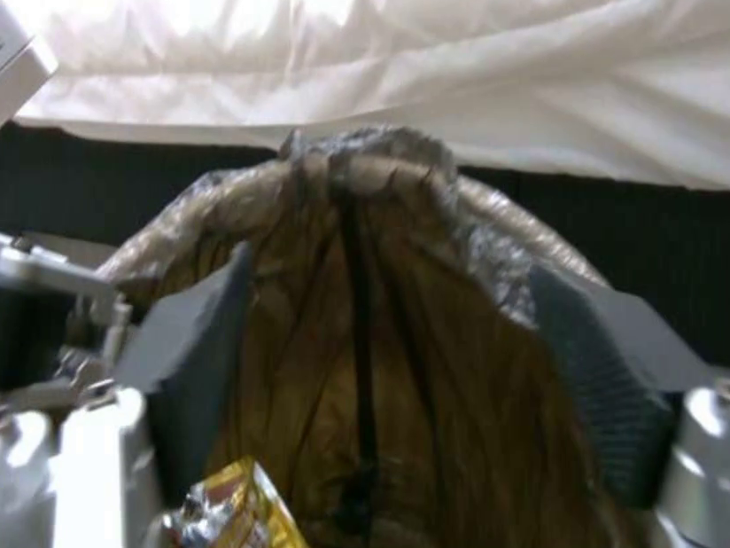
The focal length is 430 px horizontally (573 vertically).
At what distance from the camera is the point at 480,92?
1.167 feet

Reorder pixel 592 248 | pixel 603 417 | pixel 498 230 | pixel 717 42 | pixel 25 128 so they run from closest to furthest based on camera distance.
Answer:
pixel 603 417 → pixel 498 230 → pixel 717 42 → pixel 592 248 → pixel 25 128

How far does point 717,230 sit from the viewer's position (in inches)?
14.99

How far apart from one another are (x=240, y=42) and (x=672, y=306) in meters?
0.44

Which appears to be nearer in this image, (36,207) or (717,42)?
(717,42)

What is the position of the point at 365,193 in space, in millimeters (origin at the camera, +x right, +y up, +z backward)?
(0, 27, -199)

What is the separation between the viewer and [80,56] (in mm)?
445

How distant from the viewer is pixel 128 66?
440 mm

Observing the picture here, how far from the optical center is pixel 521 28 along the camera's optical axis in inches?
12.61

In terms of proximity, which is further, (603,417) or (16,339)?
(16,339)

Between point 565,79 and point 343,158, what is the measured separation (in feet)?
0.74

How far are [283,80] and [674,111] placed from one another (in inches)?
12.71

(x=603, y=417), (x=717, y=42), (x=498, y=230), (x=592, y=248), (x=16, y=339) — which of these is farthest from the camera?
(x=592, y=248)

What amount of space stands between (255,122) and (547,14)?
10.64 inches

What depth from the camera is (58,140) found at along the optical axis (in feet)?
1.76

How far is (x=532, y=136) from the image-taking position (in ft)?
1.22

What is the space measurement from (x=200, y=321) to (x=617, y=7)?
0.32 m

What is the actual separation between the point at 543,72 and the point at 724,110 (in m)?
0.13

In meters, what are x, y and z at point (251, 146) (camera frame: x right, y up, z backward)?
(-0.121, 0.100, -0.459)

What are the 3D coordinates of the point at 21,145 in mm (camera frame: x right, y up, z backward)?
(-444, 124, -553)

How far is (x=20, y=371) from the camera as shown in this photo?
0.14 m

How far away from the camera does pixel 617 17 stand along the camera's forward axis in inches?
11.93

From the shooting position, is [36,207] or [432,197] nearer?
[432,197]
